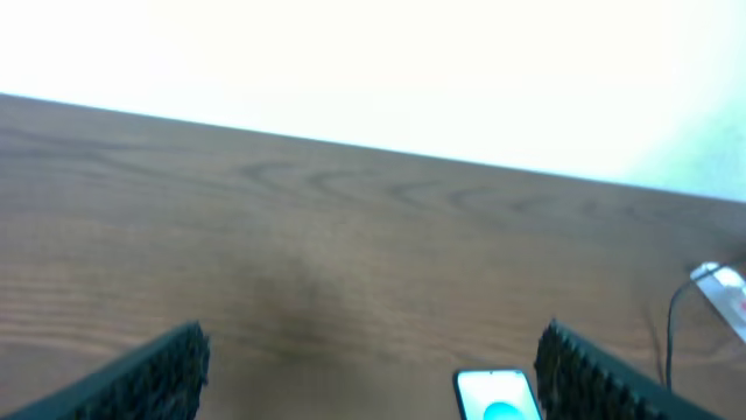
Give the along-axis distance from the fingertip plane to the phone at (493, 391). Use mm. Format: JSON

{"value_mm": 169}

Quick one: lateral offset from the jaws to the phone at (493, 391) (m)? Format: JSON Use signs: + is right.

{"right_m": 0.109}

